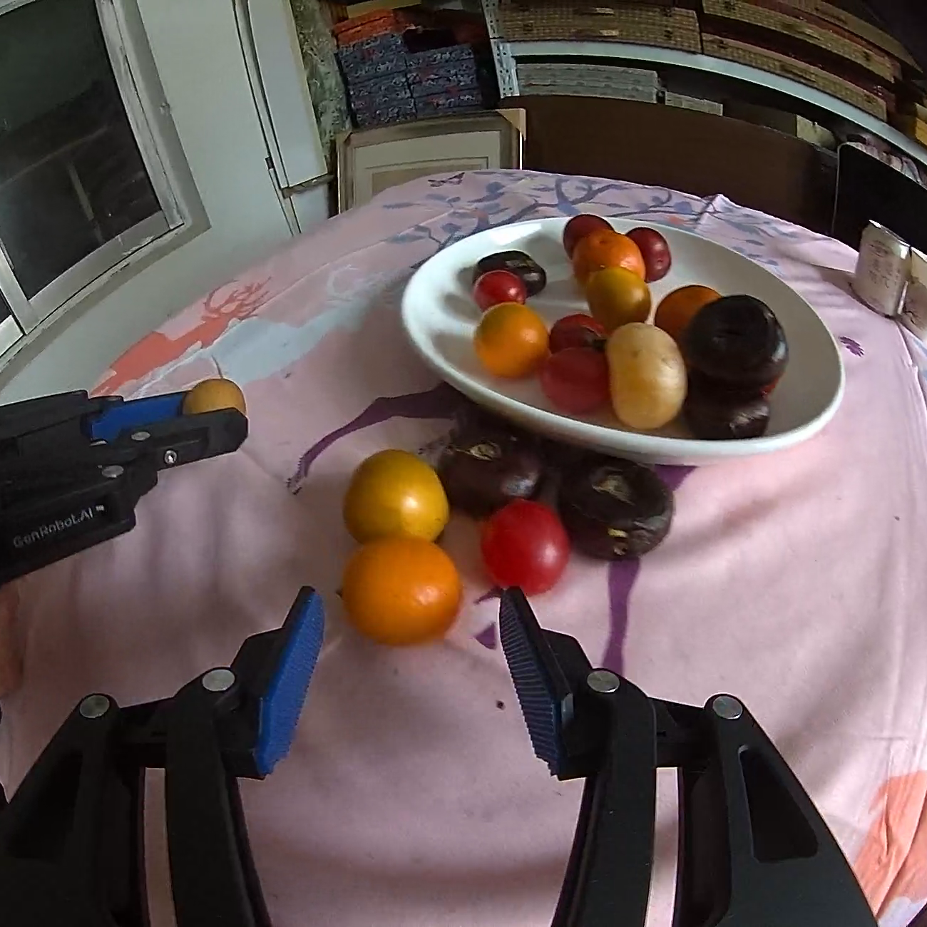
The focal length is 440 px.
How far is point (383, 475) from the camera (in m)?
0.147
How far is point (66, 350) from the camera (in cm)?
82.2
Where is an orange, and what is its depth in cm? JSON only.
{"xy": [402, 590], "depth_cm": 11.8}
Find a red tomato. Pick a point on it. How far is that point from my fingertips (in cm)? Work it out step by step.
Where the fingertips would meet: at (417, 606), depth ≈ 12.9 cm
Red tomato: at (525, 546), depth ≈ 13.2 cm
Ahead = object depth − fingertip depth = 13.2 − 12.9 = 0.3 cm
Right of the fingertips ≈ 3.3 cm
Down from the fingertips ≈ -1.8 cm
Total distance = √(ahead² + right² + down²) = √(0.3² + 3.3² + (-1.8)²) = 3.8 cm
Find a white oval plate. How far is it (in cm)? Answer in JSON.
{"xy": [446, 314], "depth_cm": 24.7}
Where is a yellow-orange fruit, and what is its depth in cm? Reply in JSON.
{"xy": [396, 495], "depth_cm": 14.3}
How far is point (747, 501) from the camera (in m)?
0.145
